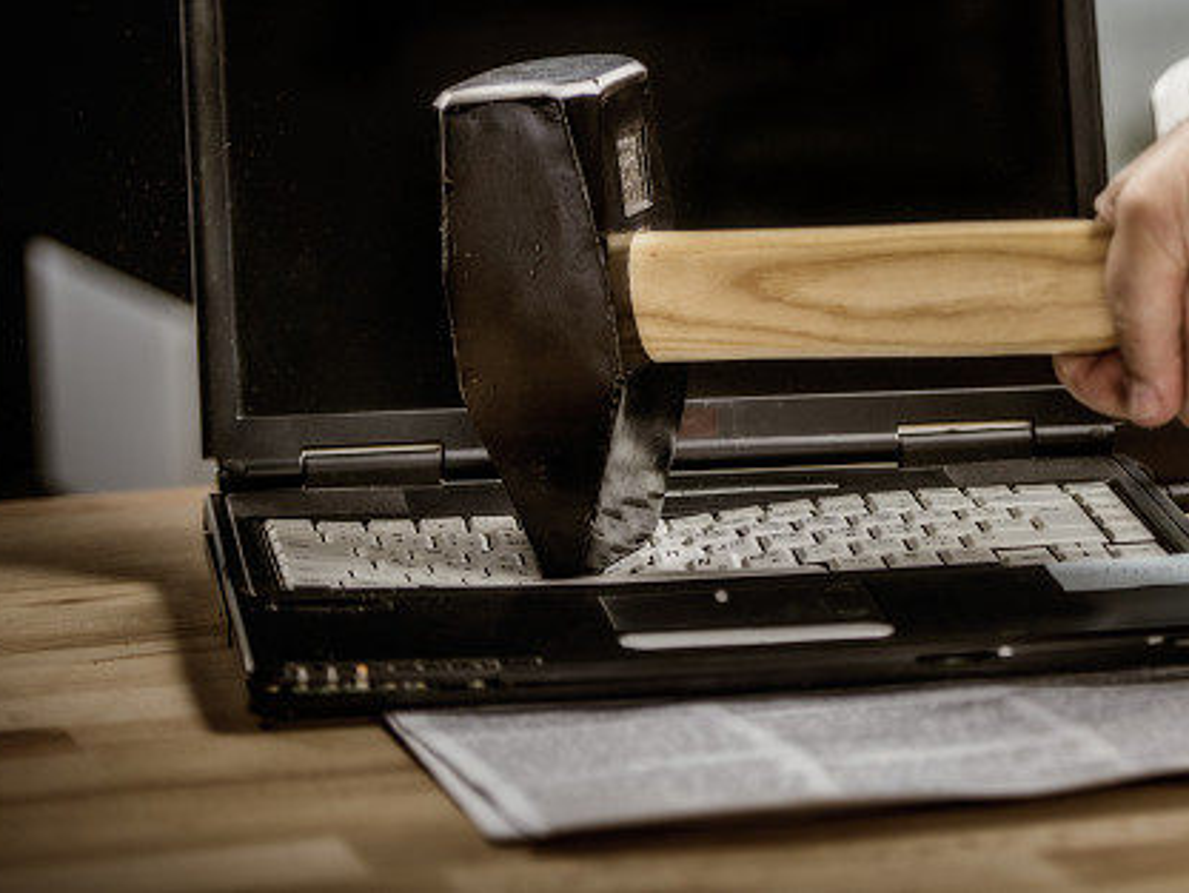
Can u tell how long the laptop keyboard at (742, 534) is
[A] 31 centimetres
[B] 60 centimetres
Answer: [A]
